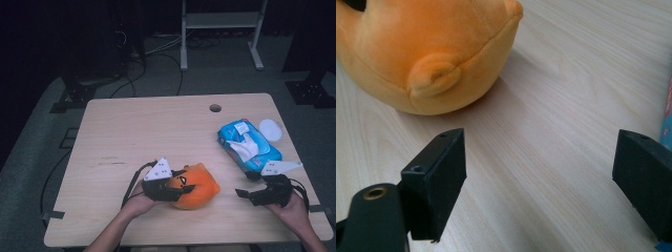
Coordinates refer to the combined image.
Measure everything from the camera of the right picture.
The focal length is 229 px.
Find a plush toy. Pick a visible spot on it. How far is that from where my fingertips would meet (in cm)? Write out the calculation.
Where the fingertips would meet: pixel (535, 139), depth ≈ 11.2 cm
Plush toy: pixel (421, 51), depth ≈ 13.6 cm
Ahead = object depth − fingertip depth = 13.6 − 11.2 = 2.4 cm
Right of the fingertips ≈ -6.6 cm
Down from the fingertips ≈ -5.1 cm
Straight-line distance = √(ahead² + right² + down²) = √(2.4² + (-6.6)² + (-5.1)²) = 8.7 cm
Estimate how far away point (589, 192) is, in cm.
15.0
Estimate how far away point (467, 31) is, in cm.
14.1
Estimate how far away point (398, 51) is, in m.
0.14
